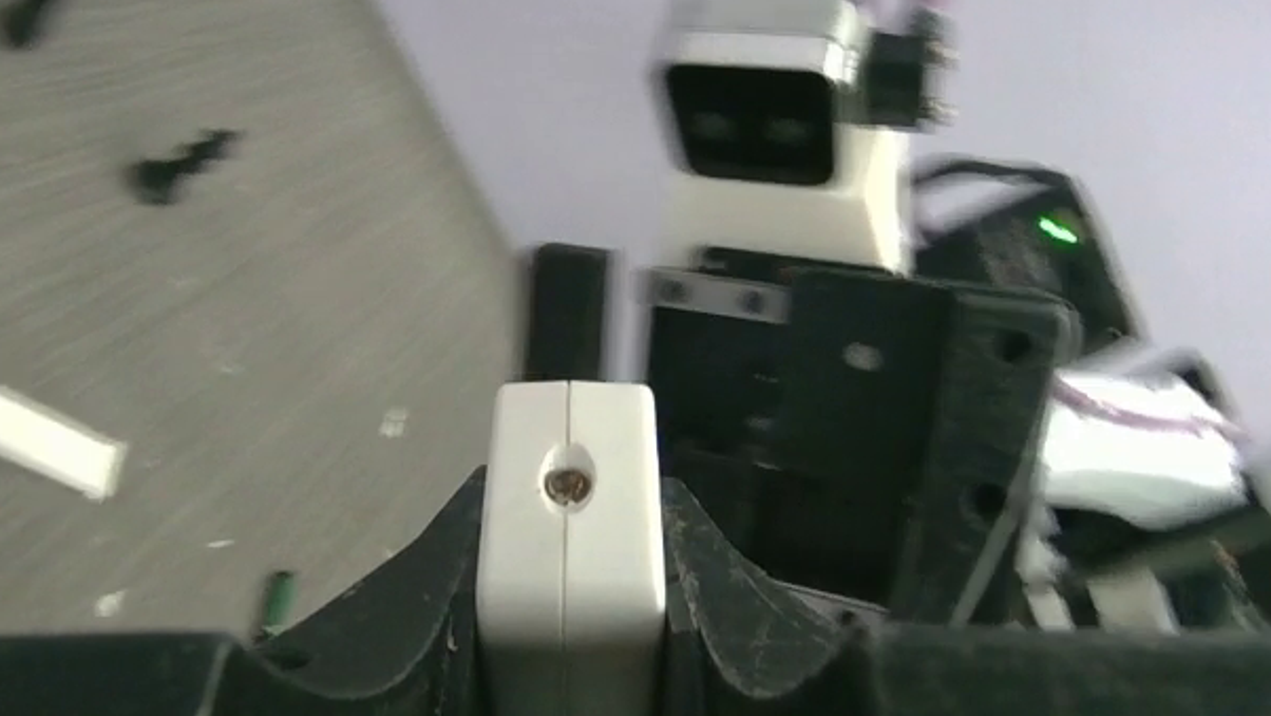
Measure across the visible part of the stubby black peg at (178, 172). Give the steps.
Real size ≈ 5.5 cm
Endpoints: (138, 190), (231, 149)
Size in pixels = √((231 − 138)² + (190 − 149)²) = 102 px
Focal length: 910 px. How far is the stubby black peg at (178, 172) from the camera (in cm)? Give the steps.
Depth = focal length × real size ÷ size in pixels = 910 × 5.5 ÷ 102 = 49.1 cm
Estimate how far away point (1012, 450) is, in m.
0.186
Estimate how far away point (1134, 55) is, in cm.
68.7
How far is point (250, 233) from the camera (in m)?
0.531
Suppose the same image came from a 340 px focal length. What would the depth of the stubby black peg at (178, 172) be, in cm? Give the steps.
Depth = focal length × real size ÷ size in pixels = 340 × 5.5 ÷ 102 = 18.3 cm
